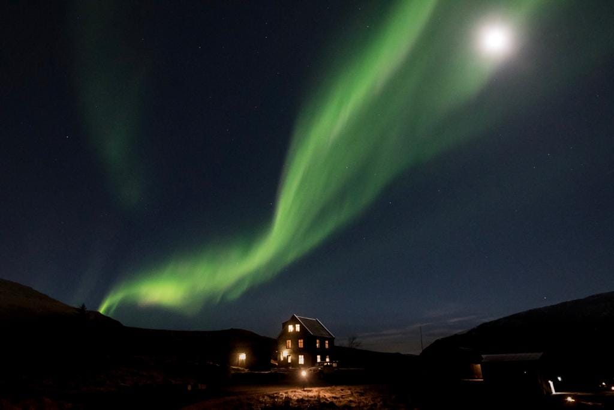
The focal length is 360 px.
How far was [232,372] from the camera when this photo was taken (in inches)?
1709

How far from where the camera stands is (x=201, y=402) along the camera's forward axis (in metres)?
27.0

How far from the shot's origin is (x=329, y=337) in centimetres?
7250

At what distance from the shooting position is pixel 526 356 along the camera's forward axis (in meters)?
44.9

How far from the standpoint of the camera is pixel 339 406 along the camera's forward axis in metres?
30.4

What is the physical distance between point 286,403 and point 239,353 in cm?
3152

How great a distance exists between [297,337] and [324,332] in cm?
822

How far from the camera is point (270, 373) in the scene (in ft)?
136

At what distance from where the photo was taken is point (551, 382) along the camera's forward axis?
1815 inches

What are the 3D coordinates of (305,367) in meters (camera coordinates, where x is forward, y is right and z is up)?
(62.84, -0.26, -28.60)

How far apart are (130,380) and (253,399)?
16.0m

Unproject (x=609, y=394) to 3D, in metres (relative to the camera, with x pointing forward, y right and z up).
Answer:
(40.81, 34.71, -21.67)

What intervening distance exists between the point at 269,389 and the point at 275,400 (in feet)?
19.3

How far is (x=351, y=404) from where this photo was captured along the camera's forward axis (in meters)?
31.6

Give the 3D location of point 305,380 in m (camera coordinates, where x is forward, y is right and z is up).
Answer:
(39.38, -0.17, -19.38)

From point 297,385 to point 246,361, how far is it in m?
23.1

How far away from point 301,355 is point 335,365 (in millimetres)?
6422

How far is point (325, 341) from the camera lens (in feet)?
232
